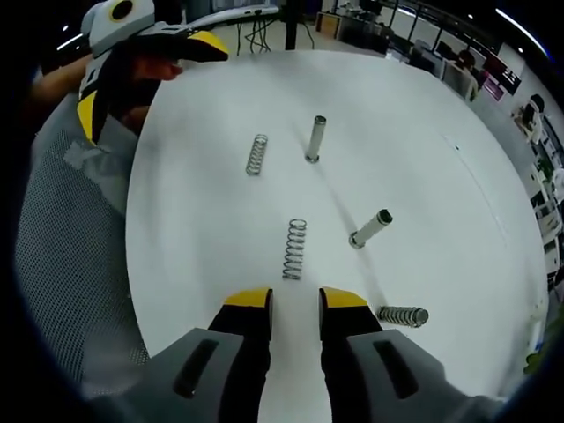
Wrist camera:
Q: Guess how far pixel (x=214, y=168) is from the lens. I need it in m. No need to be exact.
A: The distance from the camera to pixel (x=214, y=168) is 0.20 m.
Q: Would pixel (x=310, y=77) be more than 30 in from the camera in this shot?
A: No.
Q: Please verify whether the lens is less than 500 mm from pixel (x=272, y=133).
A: Yes.
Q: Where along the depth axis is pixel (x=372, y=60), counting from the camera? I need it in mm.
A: From the viewpoint of this photo, pixel (x=372, y=60) is 463 mm away.
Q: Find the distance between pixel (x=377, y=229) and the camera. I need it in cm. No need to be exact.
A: In this image, the depth of pixel (x=377, y=229) is roughly 13 cm.
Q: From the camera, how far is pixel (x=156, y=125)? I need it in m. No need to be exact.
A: From the lens, pixel (x=156, y=125) is about 0.24 m away.
